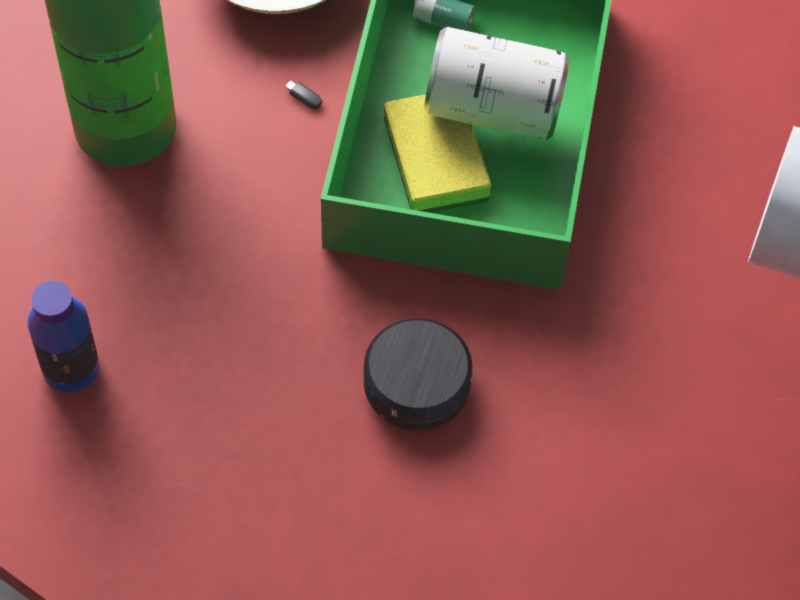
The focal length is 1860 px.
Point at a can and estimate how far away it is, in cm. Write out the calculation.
Pixel: (417, 374)
Edges: (414, 429), (421, 319)
Size in pixels = √((421 − 414)² + (429 − 319)²) = 110 px
Physical size ≈ 8.8 cm
Distance from the camera = focal length × physical size / size in pixels = 1860 × 8.8 / 110 = 148.8 cm
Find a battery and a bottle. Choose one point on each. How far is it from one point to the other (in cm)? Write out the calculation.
Battery: pixel (445, 13), depth ≈ 163.1 cm
Bottle: pixel (62, 338), depth ≈ 139.5 cm
Offset across the image ≈ 40.6 cm
Depth offset = 163.1 − 139.5 = 23.6 cm
Straight-line distance = √(offset across the image² + depth offset²) = √(40.6² + 23.6²) = 47.0 cm
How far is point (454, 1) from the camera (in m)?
1.635
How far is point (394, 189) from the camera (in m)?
1.564
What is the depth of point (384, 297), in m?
1.515
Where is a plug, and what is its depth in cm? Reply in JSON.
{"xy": [304, 94], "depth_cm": 160.5}
